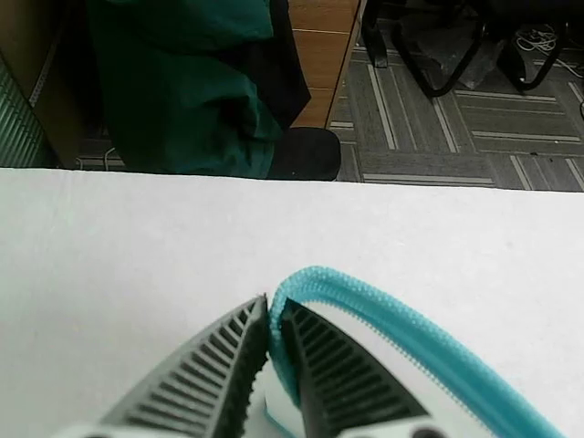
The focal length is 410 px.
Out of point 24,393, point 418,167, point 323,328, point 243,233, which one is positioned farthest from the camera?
point 418,167

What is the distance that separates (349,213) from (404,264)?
0.062m

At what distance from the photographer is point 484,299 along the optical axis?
334mm

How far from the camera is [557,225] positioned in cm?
37.8

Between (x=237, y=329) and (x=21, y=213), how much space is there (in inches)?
10.58

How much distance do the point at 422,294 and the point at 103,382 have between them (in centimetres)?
23.8

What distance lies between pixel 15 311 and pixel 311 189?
235mm

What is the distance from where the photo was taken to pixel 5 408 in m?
0.252

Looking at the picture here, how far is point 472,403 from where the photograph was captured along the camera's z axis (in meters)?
0.124

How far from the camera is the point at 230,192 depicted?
34.4 centimetres

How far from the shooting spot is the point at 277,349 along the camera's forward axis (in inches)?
4.89

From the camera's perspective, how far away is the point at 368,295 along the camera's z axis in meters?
0.140

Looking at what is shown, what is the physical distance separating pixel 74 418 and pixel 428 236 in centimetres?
29.0

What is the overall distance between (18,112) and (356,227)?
940mm

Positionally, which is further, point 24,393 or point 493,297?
point 493,297

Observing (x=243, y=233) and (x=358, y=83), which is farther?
(x=358, y=83)

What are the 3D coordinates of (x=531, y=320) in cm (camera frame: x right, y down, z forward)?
(19.2, 8.4, 33.2)

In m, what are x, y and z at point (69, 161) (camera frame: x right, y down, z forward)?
(-0.664, -0.166, 1.238)

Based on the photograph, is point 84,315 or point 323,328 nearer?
point 323,328

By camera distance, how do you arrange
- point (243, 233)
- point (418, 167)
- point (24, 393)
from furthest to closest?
point (418, 167), point (243, 233), point (24, 393)

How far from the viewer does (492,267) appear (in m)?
0.348

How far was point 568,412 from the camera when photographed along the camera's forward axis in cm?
30.3

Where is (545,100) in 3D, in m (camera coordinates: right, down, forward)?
(1.069, -0.489, 1.746)
